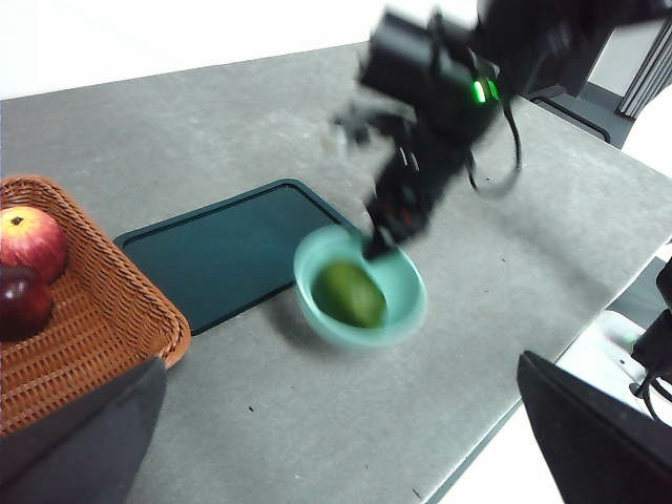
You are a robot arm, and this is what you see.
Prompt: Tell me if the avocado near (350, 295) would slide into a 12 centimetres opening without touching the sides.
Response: Yes.

